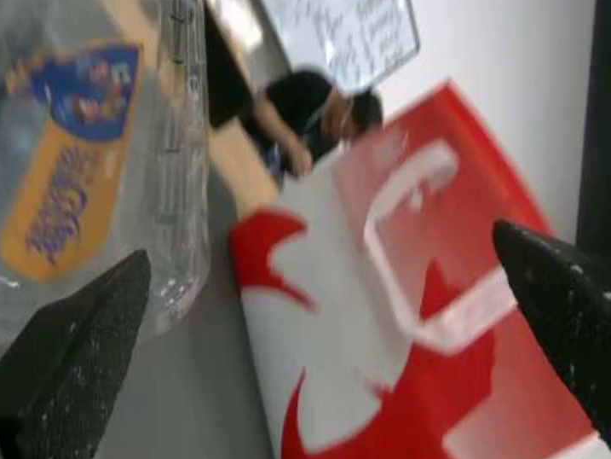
Q: Depth of the surface at (394,370) from the viewer? Measure in m.
A: 0.357 m.
Q: How much is the distance from the surface at (264,453) to the surface at (151,440)? Measure in m.
A: 0.155 m.
Q: Which sits closer to the camera, the surface at (566,206) or the surface at (264,453), in this frame?
A: The surface at (264,453).
Q: Give me the depth of the surface at (337,58). Measure in m.
A: 2.867 m.
Q: Need depth of the surface at (484,94) from the camera. Measure in m.
A: 3.139 m.
